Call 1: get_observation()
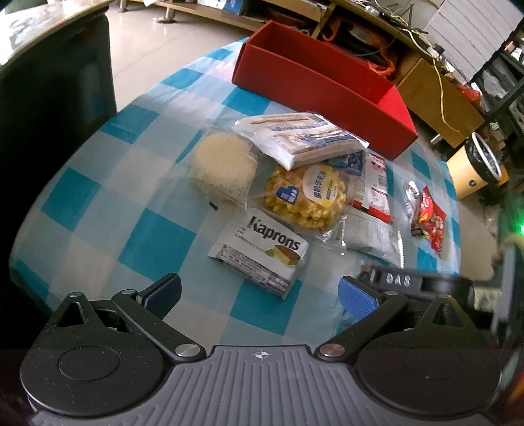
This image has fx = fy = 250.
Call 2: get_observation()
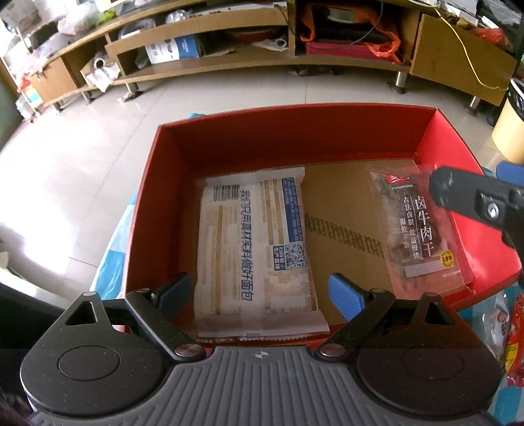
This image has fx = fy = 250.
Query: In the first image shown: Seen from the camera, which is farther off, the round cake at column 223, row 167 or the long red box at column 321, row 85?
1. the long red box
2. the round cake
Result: 1
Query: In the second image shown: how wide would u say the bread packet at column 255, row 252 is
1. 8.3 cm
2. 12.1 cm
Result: 1
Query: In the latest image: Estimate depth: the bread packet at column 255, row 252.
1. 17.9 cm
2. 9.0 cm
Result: 1
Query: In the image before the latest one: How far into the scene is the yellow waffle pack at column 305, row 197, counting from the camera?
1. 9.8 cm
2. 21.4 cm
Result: 2
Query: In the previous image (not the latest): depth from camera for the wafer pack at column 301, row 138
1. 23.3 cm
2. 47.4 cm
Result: 1
